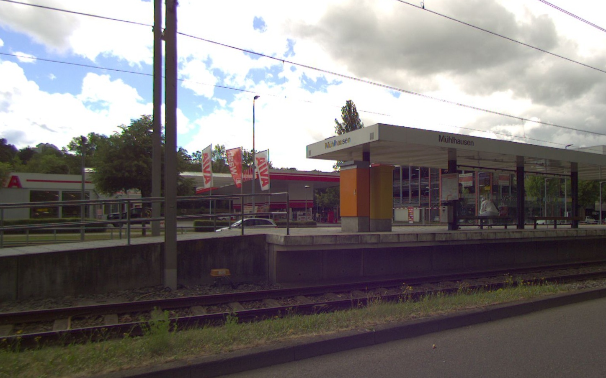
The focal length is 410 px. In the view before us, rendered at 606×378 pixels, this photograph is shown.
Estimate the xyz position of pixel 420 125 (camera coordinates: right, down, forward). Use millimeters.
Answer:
(3139, -1631, 10929)

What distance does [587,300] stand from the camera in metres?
6.44

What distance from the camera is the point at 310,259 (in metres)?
9.72

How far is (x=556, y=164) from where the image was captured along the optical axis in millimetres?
16302

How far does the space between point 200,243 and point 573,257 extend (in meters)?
12.8

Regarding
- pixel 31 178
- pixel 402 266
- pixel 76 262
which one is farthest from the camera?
pixel 31 178

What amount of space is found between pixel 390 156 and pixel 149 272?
8.66 m

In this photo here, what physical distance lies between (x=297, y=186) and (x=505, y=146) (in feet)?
121

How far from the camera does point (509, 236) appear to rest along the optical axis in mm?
12104

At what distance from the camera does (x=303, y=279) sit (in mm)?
9514

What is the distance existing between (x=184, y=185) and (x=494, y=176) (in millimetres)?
50641

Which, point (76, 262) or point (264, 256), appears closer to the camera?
point (76, 262)

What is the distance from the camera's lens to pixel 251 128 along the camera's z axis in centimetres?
3144

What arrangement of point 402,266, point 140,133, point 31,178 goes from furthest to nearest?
point 31,178 > point 140,133 > point 402,266

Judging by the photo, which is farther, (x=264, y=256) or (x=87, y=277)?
(x=264, y=256)

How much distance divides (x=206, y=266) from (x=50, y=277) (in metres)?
2.83

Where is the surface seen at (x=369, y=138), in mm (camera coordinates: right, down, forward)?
(1705, -1250, 10553)

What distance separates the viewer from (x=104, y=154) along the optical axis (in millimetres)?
26390

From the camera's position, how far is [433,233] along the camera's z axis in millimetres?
10690

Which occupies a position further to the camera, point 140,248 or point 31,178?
point 31,178

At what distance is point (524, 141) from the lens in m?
13.1

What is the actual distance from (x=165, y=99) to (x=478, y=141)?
878 cm

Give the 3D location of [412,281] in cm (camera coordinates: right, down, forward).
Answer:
(256, 206, 938)
